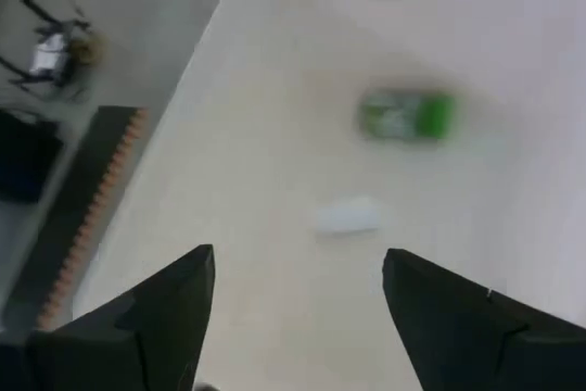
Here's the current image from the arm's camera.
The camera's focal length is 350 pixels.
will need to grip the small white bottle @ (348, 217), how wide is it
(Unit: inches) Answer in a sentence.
From the image, the width of the small white bottle @ (348, 217) is estimated at 1.9 inches.

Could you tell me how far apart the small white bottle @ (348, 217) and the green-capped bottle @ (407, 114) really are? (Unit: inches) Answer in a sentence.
In the real scene, the small white bottle @ (348, 217) and the green-capped bottle @ (407, 114) are separated by 5.5 inches, point to point.

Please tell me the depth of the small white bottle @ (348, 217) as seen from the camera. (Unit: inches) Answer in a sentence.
Seen from the camera, the small white bottle @ (348, 217) lies at a depth of 17.3 inches.

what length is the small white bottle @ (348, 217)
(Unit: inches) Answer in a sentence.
At its longest, the small white bottle @ (348, 217) measures roughly 3.3 inches.

